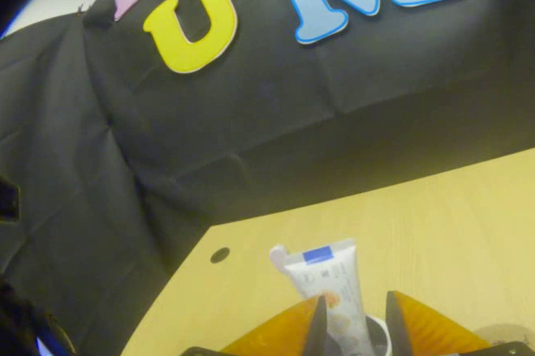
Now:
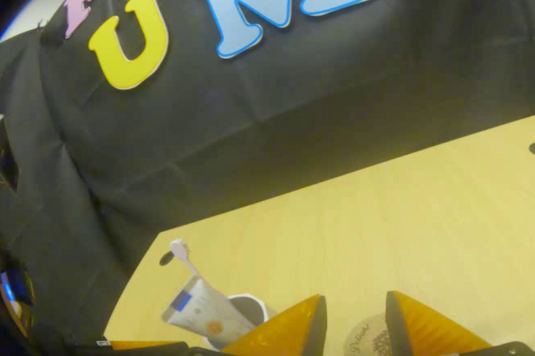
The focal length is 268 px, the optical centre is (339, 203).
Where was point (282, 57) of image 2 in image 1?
[369, 47]
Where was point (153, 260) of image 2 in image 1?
[203, 256]
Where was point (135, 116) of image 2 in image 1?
[195, 101]
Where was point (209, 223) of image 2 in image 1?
[271, 219]
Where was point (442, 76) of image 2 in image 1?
[530, 80]
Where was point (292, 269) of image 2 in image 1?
[381, 276]
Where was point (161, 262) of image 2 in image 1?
[212, 258]
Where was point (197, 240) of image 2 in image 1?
[258, 236]
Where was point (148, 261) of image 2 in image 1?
[196, 257]
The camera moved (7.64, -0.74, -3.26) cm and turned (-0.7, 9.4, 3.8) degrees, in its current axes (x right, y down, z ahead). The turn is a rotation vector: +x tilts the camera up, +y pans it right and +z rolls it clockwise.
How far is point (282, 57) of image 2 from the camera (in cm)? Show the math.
Same point in image 1: (369, 47)
Lens distortion: too large to triangulate
Estimated depth ≈ 43.7 cm
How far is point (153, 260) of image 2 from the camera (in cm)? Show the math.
Same point in image 1: (203, 256)
Lens distortion: too large to triangulate
Estimated depth ≈ 67.5 cm
